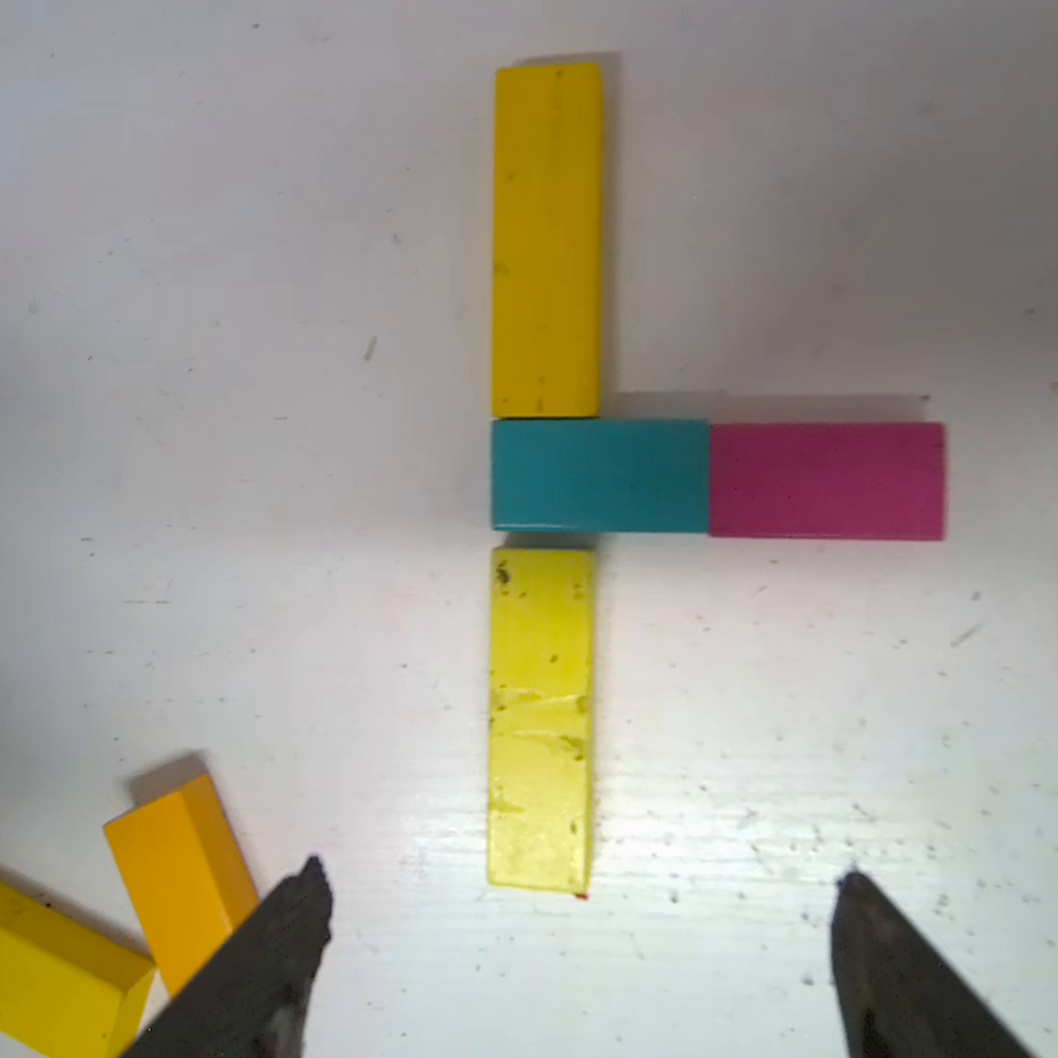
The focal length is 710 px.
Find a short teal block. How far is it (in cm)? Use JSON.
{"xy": [598, 477], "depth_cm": 19.3}
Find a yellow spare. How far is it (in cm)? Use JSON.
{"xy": [10, 961], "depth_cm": 22.0}
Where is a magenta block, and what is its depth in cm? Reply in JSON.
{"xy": [827, 480], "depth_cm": 18.5}
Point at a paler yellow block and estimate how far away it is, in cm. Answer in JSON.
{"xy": [541, 719], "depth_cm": 19.7}
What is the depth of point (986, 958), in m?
0.197
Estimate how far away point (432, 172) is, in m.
0.213
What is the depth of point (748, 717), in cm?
20.4
